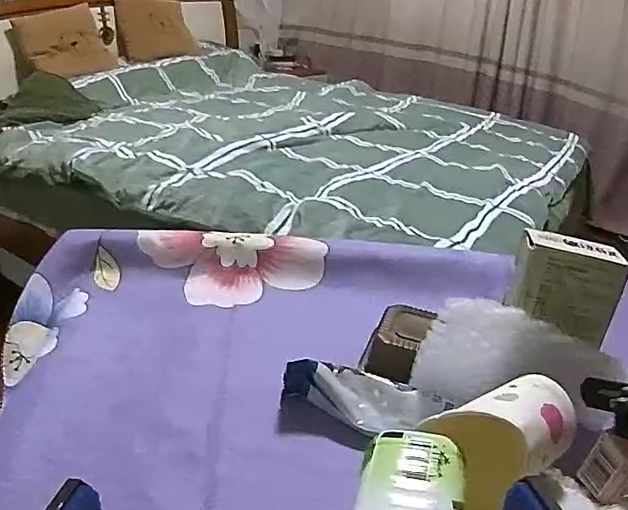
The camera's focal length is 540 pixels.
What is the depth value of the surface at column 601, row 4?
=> 2.48 m
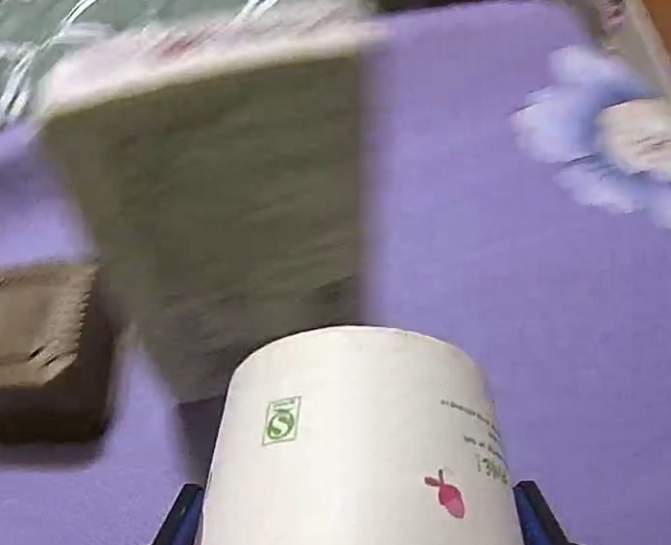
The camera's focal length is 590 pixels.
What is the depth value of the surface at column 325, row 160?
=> 0.13 m
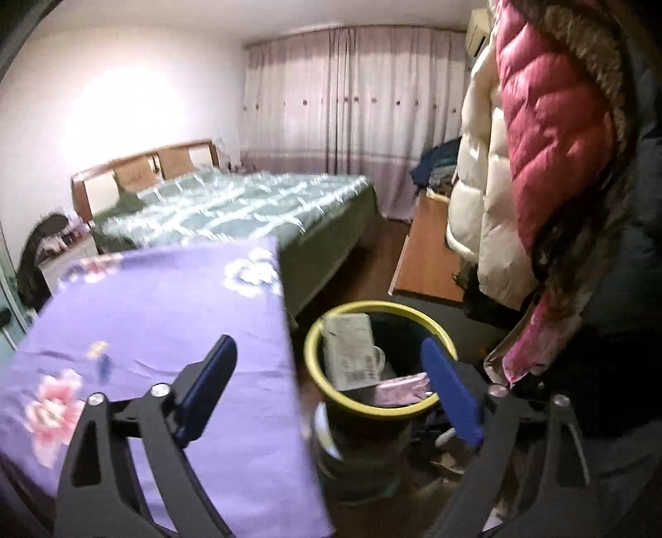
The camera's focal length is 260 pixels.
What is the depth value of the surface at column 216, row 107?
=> 2.63 m
